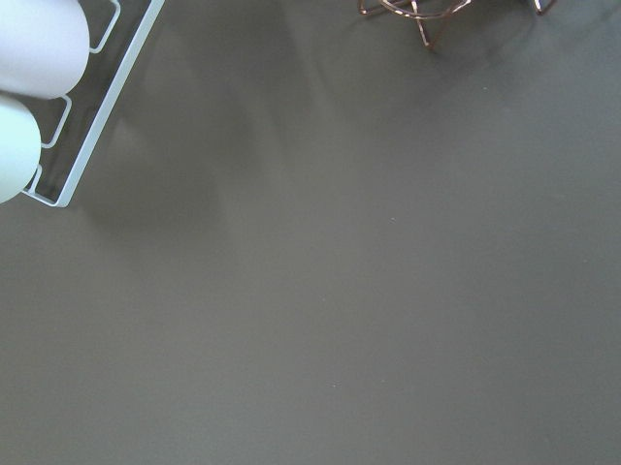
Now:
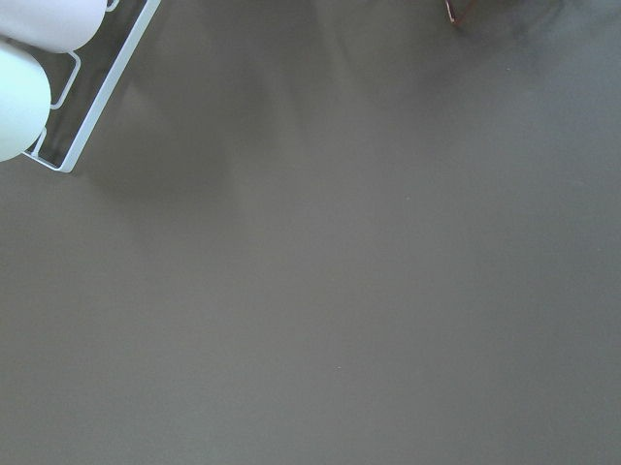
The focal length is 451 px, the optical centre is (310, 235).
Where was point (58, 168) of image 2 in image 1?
[55, 203]
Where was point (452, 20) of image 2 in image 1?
[427, 44]
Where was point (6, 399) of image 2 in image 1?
[13, 428]
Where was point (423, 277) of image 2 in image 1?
[410, 295]
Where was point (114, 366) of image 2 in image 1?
[116, 392]
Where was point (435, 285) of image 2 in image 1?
[422, 302]
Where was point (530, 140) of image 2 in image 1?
[509, 157]
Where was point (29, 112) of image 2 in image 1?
[21, 158]
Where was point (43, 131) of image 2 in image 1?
[37, 169]
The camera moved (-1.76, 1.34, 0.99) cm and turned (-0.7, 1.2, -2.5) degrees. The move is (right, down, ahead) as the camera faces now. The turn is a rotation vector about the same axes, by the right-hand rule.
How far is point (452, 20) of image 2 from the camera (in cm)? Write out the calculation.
Same point in image 1: (427, 44)
Lens distortion: small
Corrected for the turn = (427, 44) rotated by (0.7, -1.2, 2.5) degrees = (426, 44)
Parallax in x = 426 - 452 = -26 px
Pixels from centre = 426 - 310 = 116 px
Depth = (focal length × move right - pixels from centre × move ahead) / parallax = (451 × (-1.76) - 116 × 0.99) / (-26) = (-793.76 - 114.84) / (-26) = -908.6 / (-26) = 34.9 cm
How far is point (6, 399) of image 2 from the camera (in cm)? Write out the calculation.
Same point in image 1: (13, 428)
Lens distortion: small
Corrected for the turn = (13, 428) rotated by (0.7, -1.2, 2.5) degrees = (-7, 411)
Parallax in x = -7 - 6 = -13 px
Pixels from centre = -7 - 310 = -317 px
Depth = (focal length × move right - pixels from centre × move ahead) / parallax = (451 × (-1.76) - (-317) × 0.99) / (-13) = (-793.76 - (-313.83)) / (-13) = -479.93 / (-13) = 36.9 cm
